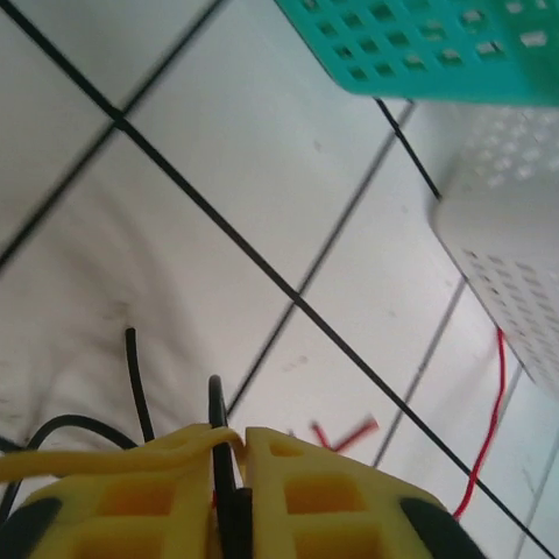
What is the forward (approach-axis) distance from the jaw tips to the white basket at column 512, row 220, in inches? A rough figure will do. 5 in
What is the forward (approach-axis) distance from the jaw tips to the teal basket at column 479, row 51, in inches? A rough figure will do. 3 in
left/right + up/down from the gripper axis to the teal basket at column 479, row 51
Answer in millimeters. right: 72 mm, up: 73 mm
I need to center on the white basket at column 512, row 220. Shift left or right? right
